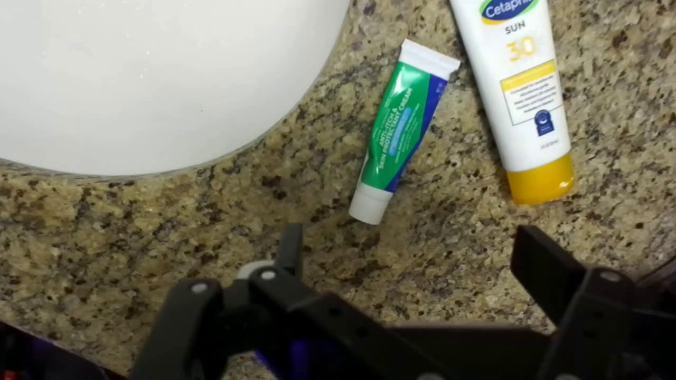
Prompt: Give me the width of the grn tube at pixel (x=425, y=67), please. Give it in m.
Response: 0.033 m

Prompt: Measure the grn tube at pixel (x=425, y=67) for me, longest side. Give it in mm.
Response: 114 mm

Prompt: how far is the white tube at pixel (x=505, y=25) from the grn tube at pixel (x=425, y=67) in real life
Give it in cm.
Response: 5.1 cm

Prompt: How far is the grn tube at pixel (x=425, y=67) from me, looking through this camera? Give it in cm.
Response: 23.4 cm

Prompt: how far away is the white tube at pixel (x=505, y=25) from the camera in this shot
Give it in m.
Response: 0.226 m

